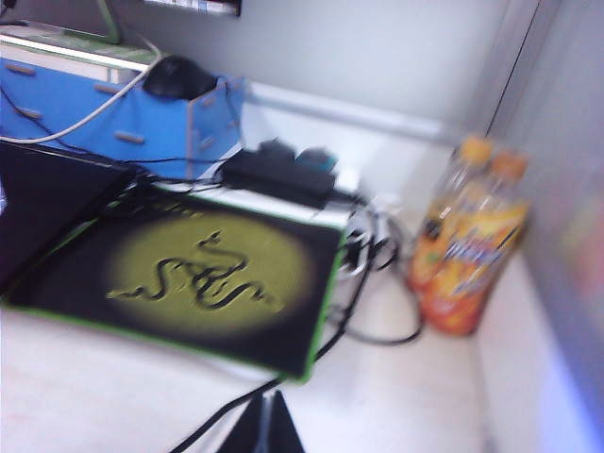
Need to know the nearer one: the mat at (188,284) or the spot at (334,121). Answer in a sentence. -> I'd say the mat at (188,284).
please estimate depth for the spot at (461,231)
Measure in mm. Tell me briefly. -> Looks like 457 mm.
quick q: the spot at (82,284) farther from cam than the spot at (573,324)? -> yep
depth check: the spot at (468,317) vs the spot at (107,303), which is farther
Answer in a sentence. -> The spot at (468,317) is the farther one.
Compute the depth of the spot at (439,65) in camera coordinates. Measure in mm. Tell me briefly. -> Approximately 664 mm.
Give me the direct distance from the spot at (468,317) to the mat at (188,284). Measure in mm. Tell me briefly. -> roughly 316 mm
